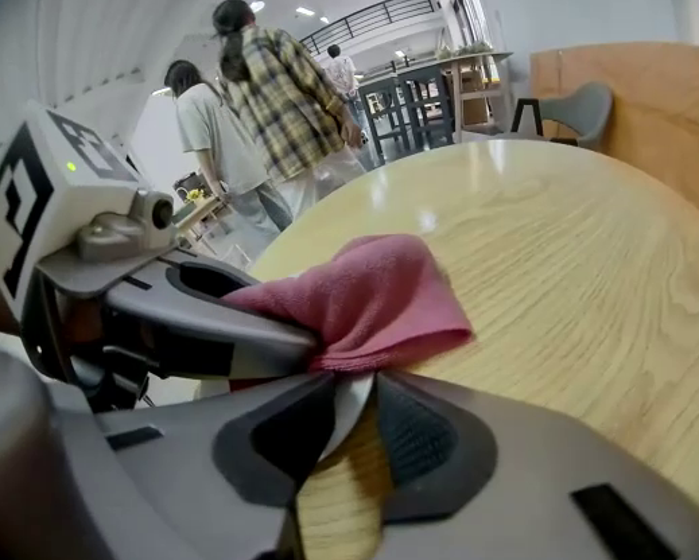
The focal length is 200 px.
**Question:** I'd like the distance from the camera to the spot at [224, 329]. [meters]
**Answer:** 0.079

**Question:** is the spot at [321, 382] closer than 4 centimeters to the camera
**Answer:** no

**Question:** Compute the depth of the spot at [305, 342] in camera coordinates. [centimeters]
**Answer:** 10.8

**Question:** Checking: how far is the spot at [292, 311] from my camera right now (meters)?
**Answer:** 0.109

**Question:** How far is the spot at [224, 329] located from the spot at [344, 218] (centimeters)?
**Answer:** 20.2

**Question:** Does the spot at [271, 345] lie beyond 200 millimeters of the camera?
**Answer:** no

